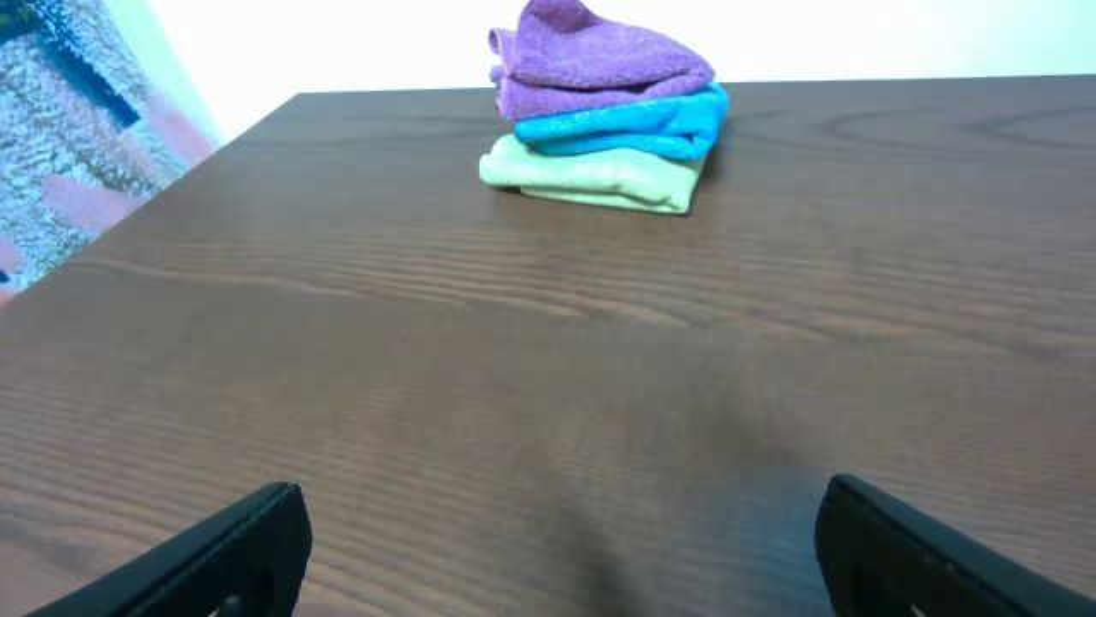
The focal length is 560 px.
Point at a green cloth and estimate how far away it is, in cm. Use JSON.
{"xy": [619, 179], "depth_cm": 39.1}
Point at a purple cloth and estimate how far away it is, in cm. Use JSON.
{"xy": [584, 62], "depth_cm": 37.9}
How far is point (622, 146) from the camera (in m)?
0.401
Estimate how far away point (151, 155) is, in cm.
74.9
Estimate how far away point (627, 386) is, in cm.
29.1
